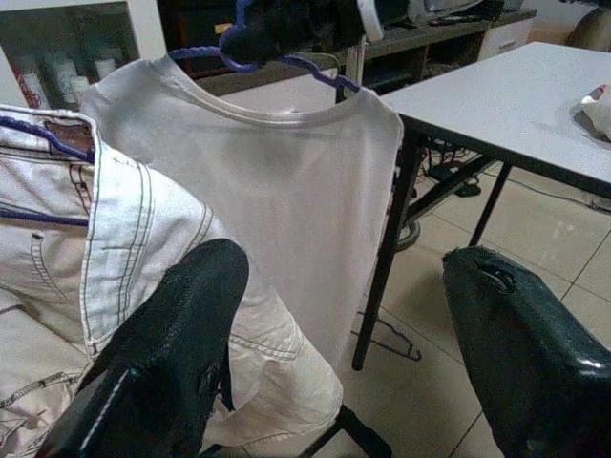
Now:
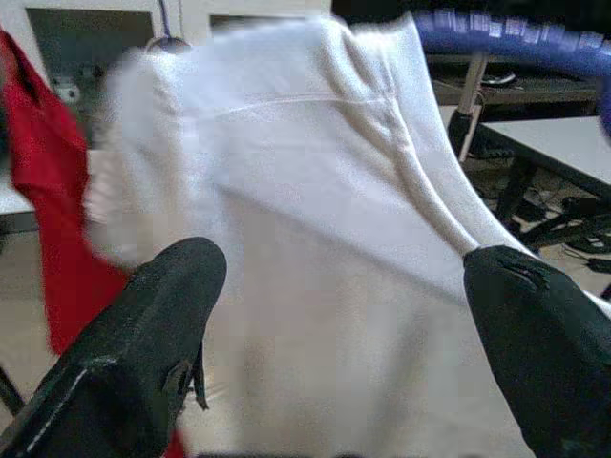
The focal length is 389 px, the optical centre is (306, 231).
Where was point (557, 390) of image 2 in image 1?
on the gripper
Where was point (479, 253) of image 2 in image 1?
on the gripper
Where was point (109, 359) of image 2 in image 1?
on the gripper
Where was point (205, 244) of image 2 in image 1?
on the gripper
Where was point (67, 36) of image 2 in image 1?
out of view
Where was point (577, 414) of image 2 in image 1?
on the gripper
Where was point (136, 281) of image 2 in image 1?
on the gripper
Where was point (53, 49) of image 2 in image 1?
out of view
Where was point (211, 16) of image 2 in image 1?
out of view
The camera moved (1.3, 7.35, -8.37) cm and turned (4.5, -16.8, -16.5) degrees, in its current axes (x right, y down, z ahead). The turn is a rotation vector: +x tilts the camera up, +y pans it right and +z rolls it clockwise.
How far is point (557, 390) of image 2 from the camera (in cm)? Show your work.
Match in image 1: it moves with the camera, so can't triangulate
Depth ≈ 6.6 cm
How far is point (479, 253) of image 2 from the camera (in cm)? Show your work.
Match in image 1: it moves with the camera, so can't triangulate
Depth ≈ 9.2 cm
